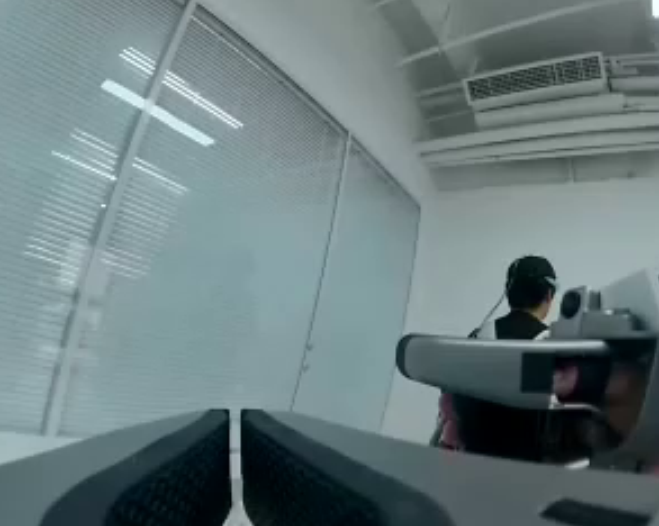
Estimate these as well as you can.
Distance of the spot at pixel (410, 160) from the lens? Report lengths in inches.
About 92.6 inches.
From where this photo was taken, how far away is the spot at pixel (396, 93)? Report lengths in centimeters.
About 220.8 centimeters.
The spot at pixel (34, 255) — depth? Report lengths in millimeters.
About 688 millimeters.
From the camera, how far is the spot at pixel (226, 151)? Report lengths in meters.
About 1.186 meters.
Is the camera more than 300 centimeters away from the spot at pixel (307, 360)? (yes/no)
No.
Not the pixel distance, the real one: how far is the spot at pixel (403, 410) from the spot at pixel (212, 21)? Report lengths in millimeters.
About 2478 millimeters.
